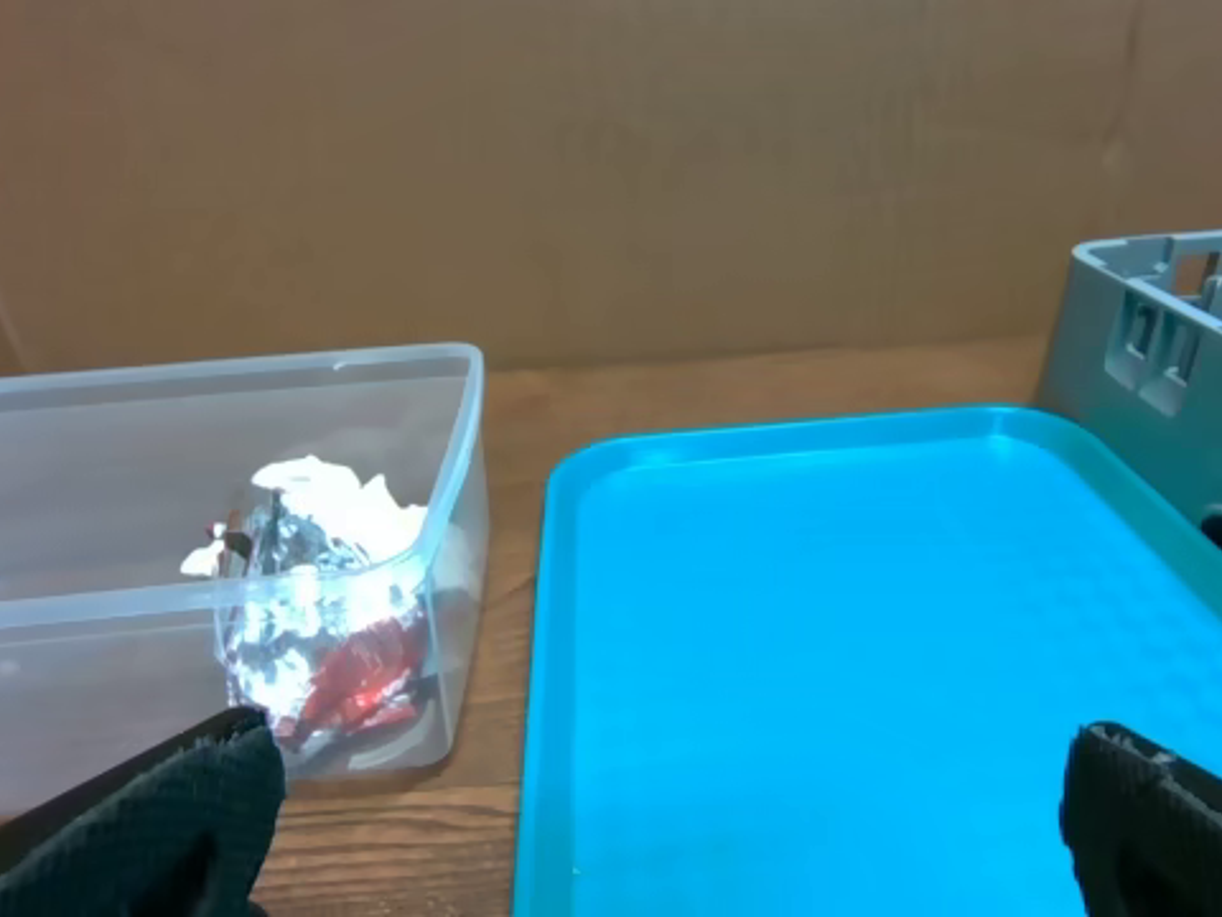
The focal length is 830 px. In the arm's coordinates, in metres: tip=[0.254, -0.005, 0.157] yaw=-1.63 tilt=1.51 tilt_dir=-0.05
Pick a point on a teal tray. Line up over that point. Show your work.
Teal tray: at (861, 597)
Spot straight below the gripper: below the picture
Error right in the picture ≈ 0.077 m
Error up in the picture ≈ 0.225 m
Picture right, in the arm's axes = (cos(yaw), sin(yaw)) = (cos(-1.63), sin(-1.63)) = (-0.059, -0.998)
Picture up, in the arm's axes = (-sin(yaw), cos(yaw)) = (0.998, -0.059)
Move = error right × picture right + error up × picture up = 0.077 × (-0.059, -0.998) + 0.225 × (0.998, -0.059) = (0.220, -0.090) m
Target = tip + move = (0.254, -0.005) + (0.220, -0.090) = (0.474, -0.095) m
Length of the move = √(0.220² + (-0.090)²) = 0.238 m
Lined up already (within 0.02 m)? 0.238 ≥ 0.02, so no
